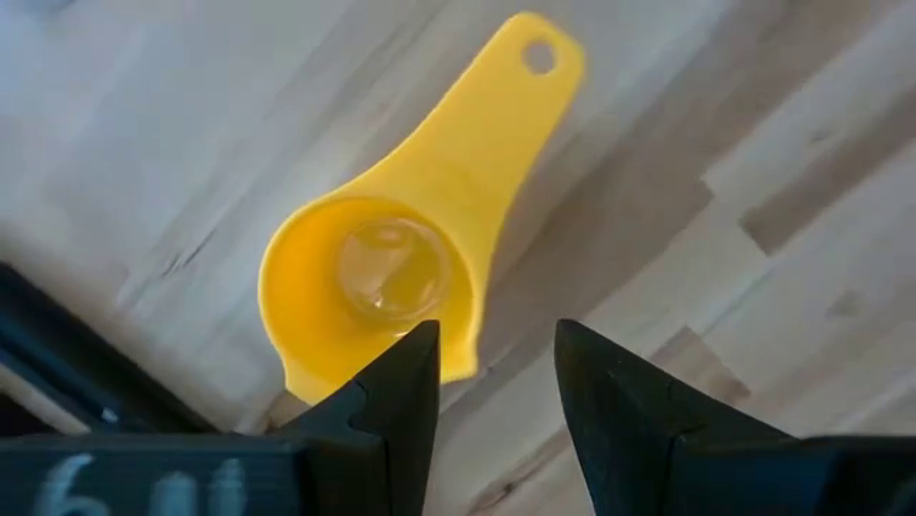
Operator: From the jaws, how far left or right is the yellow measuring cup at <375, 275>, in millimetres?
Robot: left 44 millimetres
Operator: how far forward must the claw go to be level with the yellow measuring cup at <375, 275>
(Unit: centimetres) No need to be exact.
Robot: 7 centimetres
